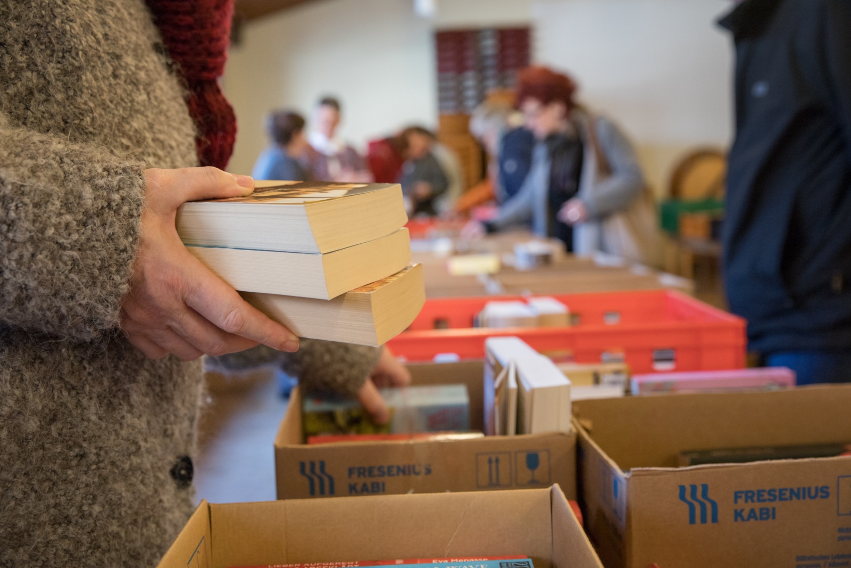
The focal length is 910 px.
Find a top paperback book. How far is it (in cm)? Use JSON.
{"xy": [294, 216], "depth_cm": 66.1}
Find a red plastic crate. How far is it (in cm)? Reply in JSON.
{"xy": [595, 331], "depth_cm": 132.9}
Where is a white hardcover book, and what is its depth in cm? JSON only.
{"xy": [542, 396], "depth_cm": 88.6}
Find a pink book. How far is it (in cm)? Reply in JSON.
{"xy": [716, 380], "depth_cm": 114.0}
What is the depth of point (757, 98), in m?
1.520
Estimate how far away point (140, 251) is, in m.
0.674
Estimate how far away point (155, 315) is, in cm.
69.7
